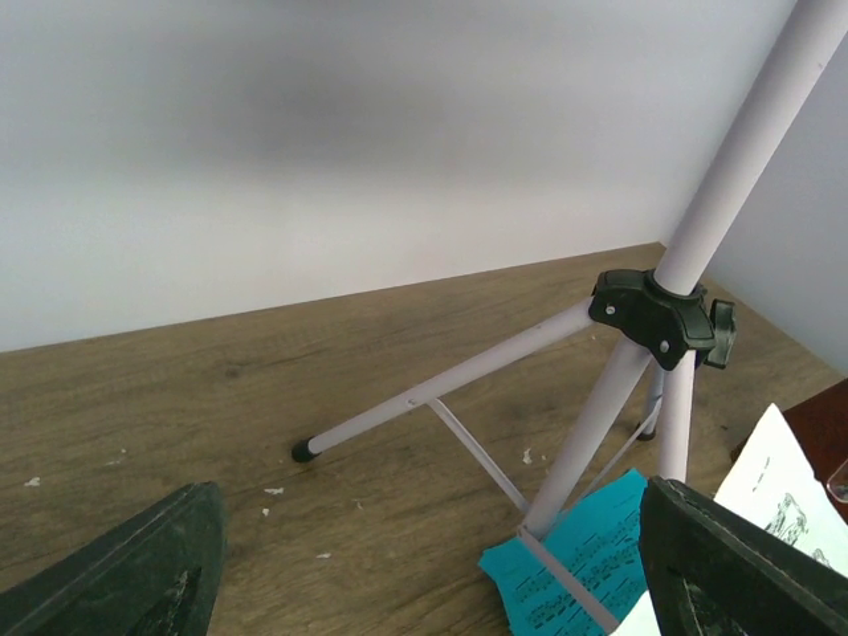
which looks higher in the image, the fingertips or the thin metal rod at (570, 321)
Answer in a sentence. The thin metal rod at (570, 321) is higher in the image.
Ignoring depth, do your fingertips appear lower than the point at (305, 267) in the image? Yes.
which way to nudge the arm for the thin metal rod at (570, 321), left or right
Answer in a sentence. I'd say right.
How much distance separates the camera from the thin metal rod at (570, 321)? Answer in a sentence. It's 0.271 m away.
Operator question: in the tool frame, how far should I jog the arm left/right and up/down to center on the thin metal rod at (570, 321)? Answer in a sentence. You'd move 0.073 m to the right and 0.042 m down.
